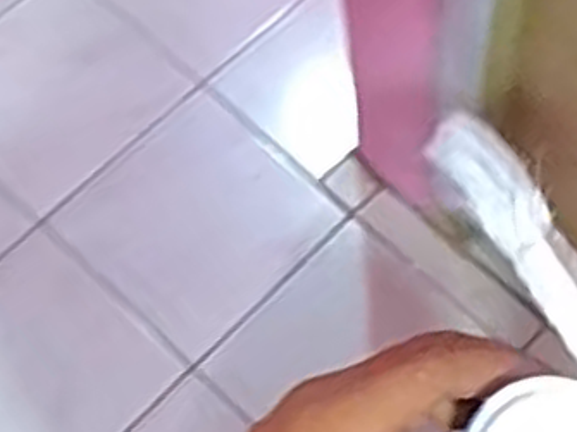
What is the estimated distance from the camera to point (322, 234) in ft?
5.213

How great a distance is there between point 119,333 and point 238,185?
0.853ft

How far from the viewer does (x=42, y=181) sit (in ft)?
5.386

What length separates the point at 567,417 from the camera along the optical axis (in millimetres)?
348

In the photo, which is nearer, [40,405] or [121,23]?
[40,405]

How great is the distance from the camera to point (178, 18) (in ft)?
5.879

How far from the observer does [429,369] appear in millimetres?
360

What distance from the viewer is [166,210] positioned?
1.615m

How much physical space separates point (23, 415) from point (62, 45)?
0.569 metres

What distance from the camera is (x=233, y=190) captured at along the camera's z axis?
1619mm

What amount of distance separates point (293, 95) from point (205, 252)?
0.909ft

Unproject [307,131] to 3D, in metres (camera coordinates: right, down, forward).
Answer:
(0.030, -0.127, 1.719)

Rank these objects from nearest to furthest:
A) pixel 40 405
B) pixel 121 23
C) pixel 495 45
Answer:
pixel 495 45 → pixel 40 405 → pixel 121 23

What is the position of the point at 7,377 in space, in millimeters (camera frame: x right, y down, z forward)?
(-365, 214, 1553)

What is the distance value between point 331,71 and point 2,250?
1.735 ft

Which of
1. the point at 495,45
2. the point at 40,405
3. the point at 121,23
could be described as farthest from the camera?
the point at 121,23

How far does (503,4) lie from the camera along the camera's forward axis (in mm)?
1019

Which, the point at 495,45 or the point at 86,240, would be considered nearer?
the point at 495,45

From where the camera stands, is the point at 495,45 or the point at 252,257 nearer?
the point at 495,45

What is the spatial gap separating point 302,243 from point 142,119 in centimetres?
29.3

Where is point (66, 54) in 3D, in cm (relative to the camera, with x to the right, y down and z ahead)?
(-32.7, -24.1, 175.7)

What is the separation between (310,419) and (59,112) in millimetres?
1386

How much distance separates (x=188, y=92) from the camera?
5.517 ft
